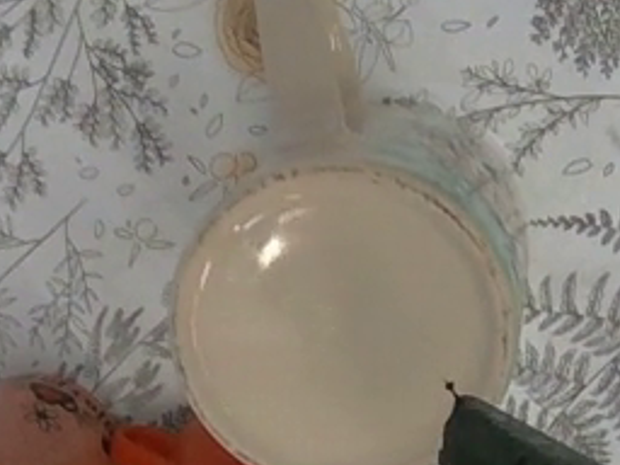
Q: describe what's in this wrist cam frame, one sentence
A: A top-down, slightly blurry view of a pale cream or beige round vessel with a handle on a white cloth printed with leafy sprigs, with reddish-orange objects at the lower left and a dark pointed shape at the lower right.
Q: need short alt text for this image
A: Round pale vessel with a handle on a botanical-print cloth, seen from above.
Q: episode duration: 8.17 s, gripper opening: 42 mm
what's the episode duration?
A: 8.17 s
Q: quick q: the surface at (88, 127) under 73 cm from the cam?
A: Yes
Q: Assess if the surface at (39, 391) is at a larger distance from the camera than the cream mug seen at (347, 320).
A: Yes
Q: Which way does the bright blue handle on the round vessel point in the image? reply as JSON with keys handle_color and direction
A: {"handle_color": "pale cream/beige, not bright blue", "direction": "toward the top of the image"}
